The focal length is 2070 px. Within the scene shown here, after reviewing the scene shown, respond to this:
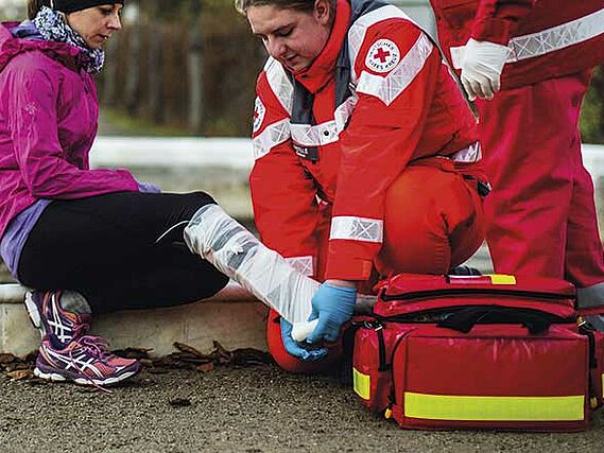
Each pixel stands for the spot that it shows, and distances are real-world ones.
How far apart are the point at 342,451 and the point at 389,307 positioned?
504 millimetres

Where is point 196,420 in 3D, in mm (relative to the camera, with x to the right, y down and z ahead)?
(-293, 541, 5761)

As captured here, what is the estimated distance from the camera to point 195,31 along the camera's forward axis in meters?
28.7

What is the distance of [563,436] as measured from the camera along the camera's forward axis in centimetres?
540

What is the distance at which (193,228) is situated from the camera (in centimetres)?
632

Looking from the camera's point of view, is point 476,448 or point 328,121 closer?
point 476,448

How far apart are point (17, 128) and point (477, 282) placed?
4.97 ft

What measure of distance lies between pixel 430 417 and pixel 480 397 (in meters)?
0.15

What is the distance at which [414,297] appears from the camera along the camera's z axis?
5566 millimetres

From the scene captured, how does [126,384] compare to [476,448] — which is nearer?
[476,448]

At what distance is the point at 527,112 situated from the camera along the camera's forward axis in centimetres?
621

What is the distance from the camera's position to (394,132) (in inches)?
229

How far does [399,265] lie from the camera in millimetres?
6180

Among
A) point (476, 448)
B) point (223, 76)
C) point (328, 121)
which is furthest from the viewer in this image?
point (223, 76)

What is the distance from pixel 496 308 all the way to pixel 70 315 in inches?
63.1

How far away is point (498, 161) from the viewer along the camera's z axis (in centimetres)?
634

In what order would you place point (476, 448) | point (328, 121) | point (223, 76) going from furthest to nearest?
1. point (223, 76)
2. point (328, 121)
3. point (476, 448)

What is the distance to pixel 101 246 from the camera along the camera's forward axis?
6.38m

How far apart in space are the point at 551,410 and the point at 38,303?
1.88m

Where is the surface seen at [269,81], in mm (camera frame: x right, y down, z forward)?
(-102, -451, 6411)

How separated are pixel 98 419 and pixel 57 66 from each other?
1.20m

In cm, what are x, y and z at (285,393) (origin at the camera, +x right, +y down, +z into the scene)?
(-5, 50, 626)

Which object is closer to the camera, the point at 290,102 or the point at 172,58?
the point at 290,102
